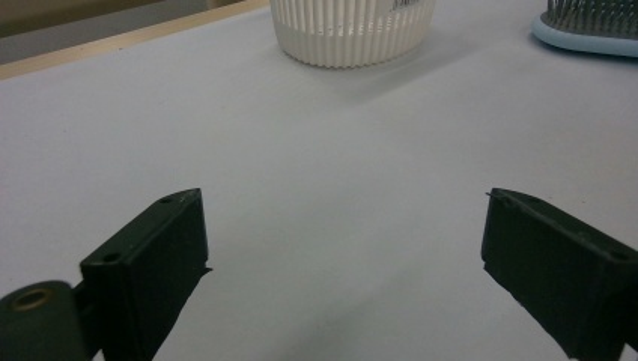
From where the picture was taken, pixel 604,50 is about eleven inches away.
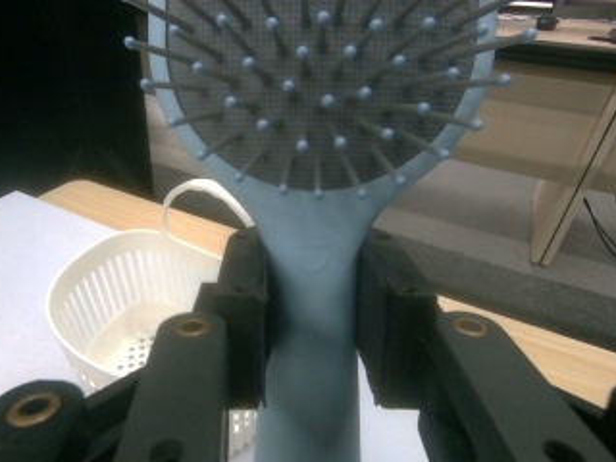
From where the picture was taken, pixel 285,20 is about three inches away.
